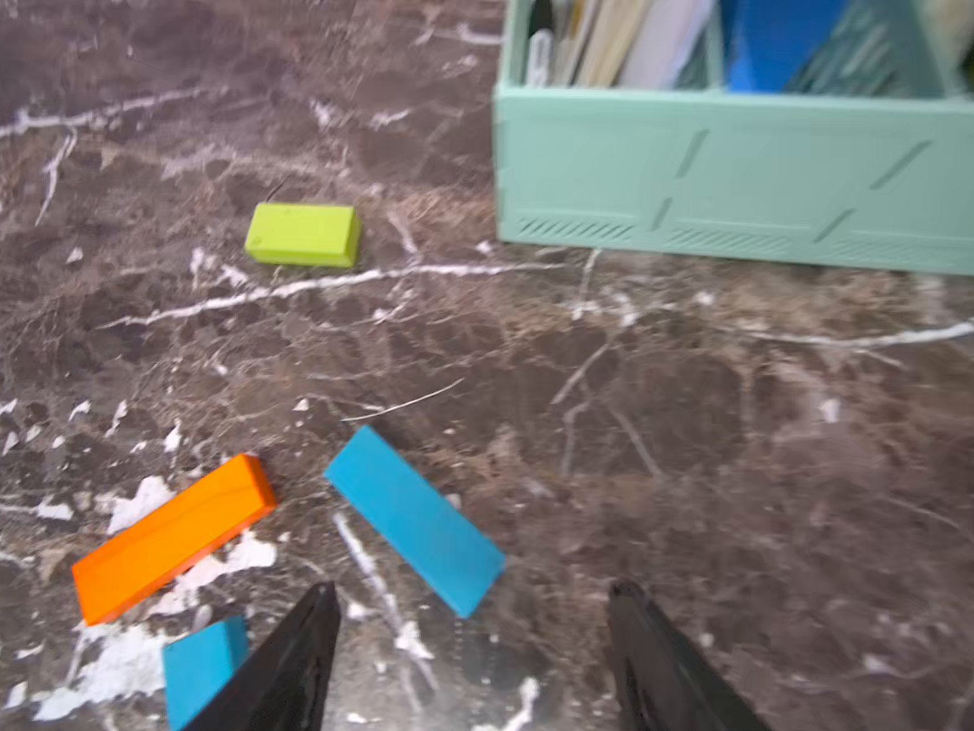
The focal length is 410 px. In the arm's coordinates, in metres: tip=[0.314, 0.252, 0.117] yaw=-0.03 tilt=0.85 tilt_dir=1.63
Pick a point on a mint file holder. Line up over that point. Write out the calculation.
Mint file holder: pixel (781, 178)
Spot straight below the gripper: (493, 579)
Gap right in the picture ≈ 0.128 m
Gap up in the picture ≈ 0.150 m
Picture right, in the arm's axes = (cos(yaw), sin(yaw)) = (cos(-0.03), sin(-0.03)) = (1.000, -0.030)
Picture up, in the arm's axes = (-sin(yaw), cos(yaw)) = (0.030, 1.000)
Move = gap right × picture right + gap up × picture up = 0.128 × (1.000, -0.030) + 0.150 × (0.030, 1.000) = (0.133, 0.146) m
Goal = tip + move = (0.314, 0.252) + (0.133, 0.146) = (0.447, 0.398) m
Distance to move = √(0.133² + 0.146²) = 0.197 m
Lined up already (within 0.02 m)? 0.197 ≥ 0.02, so no
